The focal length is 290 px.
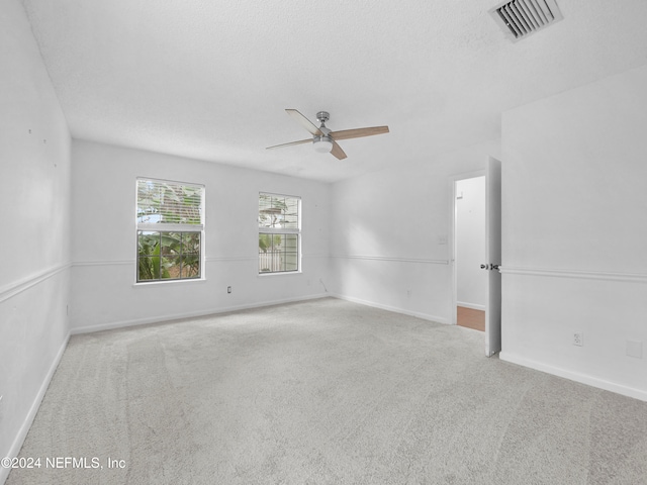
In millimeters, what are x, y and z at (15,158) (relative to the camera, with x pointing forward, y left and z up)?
(1657, 1734, 475)

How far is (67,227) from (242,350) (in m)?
2.47

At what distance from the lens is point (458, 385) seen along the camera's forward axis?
2.40m

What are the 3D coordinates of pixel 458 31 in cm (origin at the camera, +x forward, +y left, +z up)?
(184, -84, 132)

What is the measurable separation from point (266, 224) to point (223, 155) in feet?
5.12

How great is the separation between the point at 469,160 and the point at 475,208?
1631 millimetres

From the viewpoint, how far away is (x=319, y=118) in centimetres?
293

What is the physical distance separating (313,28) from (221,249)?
3.80 metres

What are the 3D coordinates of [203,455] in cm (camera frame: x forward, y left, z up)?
(160, 65, -115)

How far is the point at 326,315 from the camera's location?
4691 millimetres

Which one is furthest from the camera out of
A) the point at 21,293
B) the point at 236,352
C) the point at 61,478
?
the point at 236,352

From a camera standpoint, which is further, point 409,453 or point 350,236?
point 350,236

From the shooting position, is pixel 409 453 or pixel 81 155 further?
pixel 81 155

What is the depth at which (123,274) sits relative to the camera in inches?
161

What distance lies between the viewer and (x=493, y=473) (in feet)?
4.86

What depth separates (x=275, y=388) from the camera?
2.35m

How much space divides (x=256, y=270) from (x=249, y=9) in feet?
13.7

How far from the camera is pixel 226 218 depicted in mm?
4992

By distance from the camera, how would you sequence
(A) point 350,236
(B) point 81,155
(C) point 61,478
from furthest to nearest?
(A) point 350,236, (B) point 81,155, (C) point 61,478

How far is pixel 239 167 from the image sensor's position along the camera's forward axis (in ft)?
16.7

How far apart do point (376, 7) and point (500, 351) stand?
3191 mm

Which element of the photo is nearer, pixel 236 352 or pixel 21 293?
pixel 21 293

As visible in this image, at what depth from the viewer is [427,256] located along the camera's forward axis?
458 centimetres
